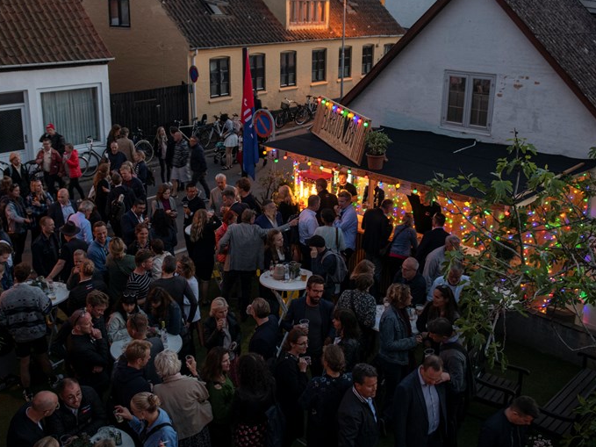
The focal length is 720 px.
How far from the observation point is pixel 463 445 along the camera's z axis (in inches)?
348

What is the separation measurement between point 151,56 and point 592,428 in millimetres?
23963

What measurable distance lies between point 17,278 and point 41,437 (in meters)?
2.92

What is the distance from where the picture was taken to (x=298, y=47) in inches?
1233

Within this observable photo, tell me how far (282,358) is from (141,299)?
271 cm

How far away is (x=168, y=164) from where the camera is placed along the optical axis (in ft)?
56.9

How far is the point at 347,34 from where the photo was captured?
33337 mm

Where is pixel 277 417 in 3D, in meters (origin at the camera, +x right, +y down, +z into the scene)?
(-0.20, 1.94, 7.19)

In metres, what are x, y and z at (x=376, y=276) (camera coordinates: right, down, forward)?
(1.30, 0.87, 11.99)

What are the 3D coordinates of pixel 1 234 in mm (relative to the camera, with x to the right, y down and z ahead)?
(-4497, 173, 10791)

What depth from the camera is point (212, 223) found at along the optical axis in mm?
11578

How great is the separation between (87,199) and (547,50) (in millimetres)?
8540

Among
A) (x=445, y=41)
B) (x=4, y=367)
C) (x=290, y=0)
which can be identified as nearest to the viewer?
(x=4, y=367)

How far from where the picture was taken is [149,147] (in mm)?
23329

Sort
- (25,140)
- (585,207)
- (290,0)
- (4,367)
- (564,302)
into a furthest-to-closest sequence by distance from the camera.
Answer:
1. (290,0)
2. (25,140)
3. (585,207)
4. (4,367)
5. (564,302)

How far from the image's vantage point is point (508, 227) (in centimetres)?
755

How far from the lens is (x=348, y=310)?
27.1 ft

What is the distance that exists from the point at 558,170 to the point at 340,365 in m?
7.39

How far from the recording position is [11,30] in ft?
66.3

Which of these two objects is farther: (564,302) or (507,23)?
(507,23)

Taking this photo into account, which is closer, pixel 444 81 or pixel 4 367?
pixel 4 367

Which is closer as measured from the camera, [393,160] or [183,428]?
[183,428]

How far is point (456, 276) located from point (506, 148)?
5425 mm
